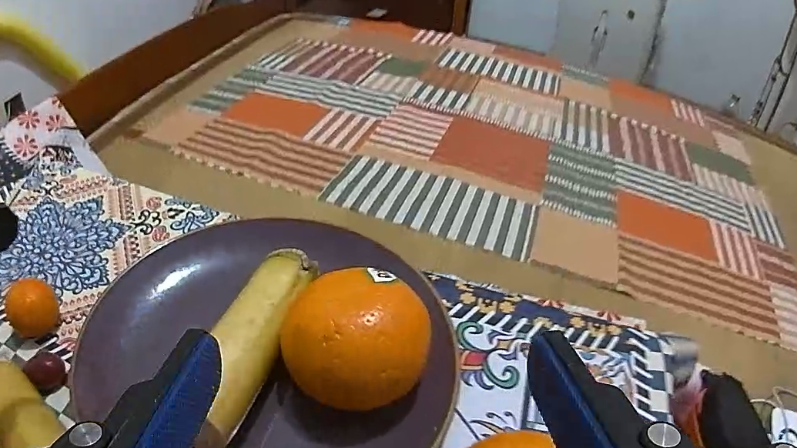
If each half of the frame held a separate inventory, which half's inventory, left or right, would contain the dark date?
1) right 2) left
2
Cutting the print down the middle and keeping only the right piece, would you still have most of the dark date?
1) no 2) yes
1
